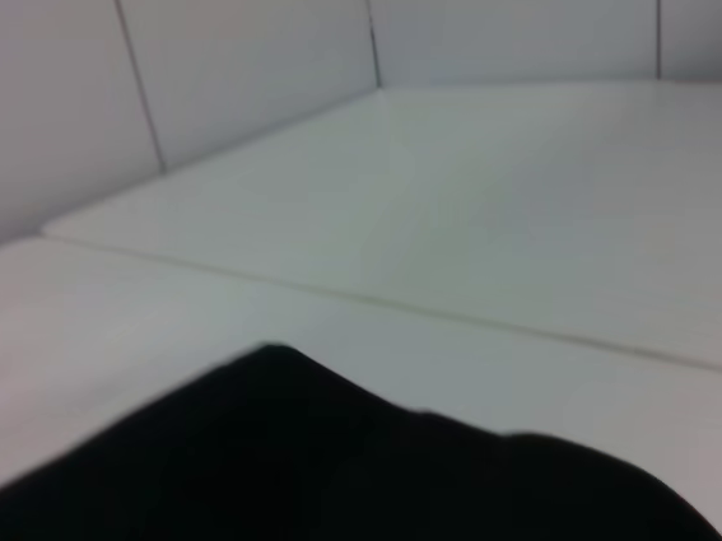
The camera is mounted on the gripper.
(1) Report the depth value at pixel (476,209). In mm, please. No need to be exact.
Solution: 617
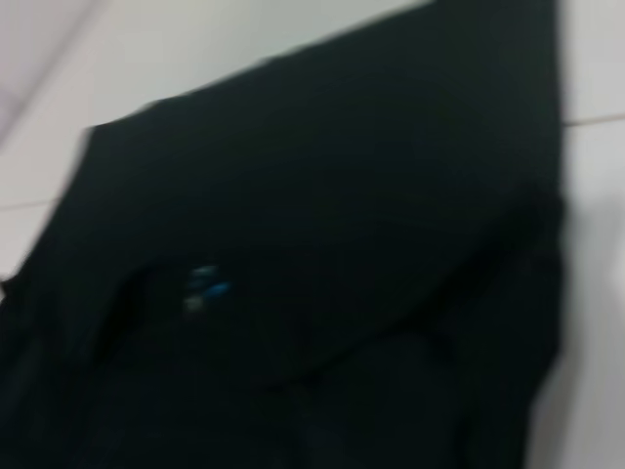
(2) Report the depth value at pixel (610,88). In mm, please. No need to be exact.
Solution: 364
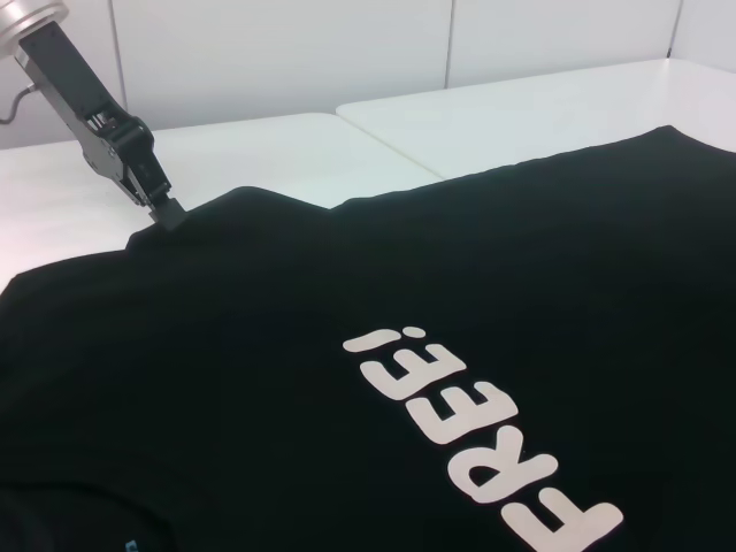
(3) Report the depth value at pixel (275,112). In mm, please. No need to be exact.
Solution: 831
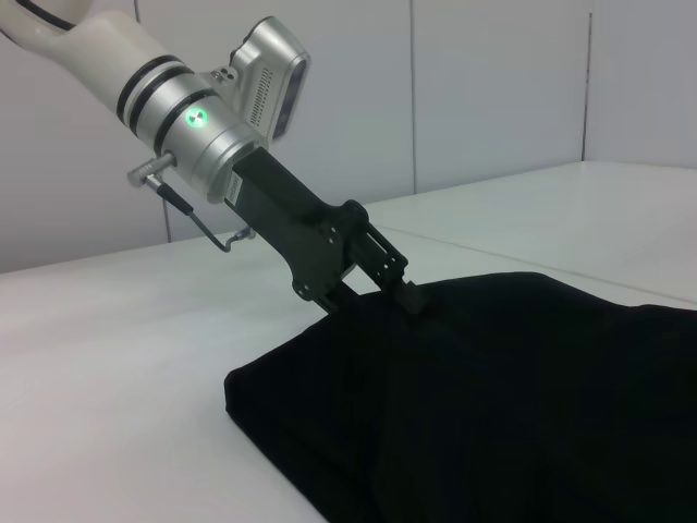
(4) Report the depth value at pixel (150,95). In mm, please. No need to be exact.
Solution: 439
